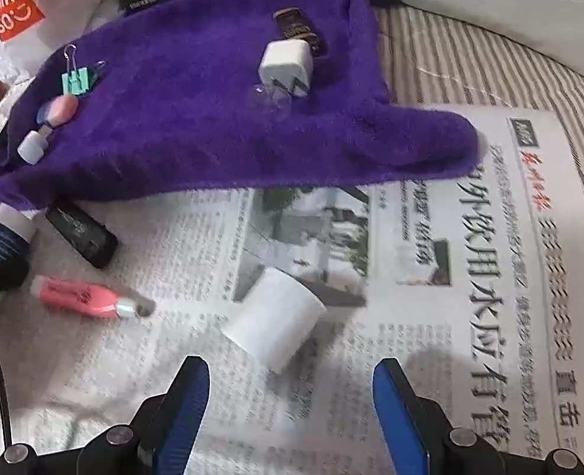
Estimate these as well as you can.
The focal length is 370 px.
camera range to the surface at x=182, y=62: 27.4 cm
range to the surface at x=326, y=327: 14.8 cm
the surface at x=143, y=59 depth estimate: 29.8 cm
the surface at x=494, y=232 ↔ the surface at x=326, y=327 distance: 8.9 cm
the surface at x=494, y=232 camera depth: 15.0 cm
camera-to-surface at x=185, y=124 distance: 22.7 cm
more remote of the surface at x=284, y=453 and the surface at x=229, y=81: the surface at x=229, y=81
distance the surface at x=229, y=81 to the surface at x=284, y=453: 23.1 cm
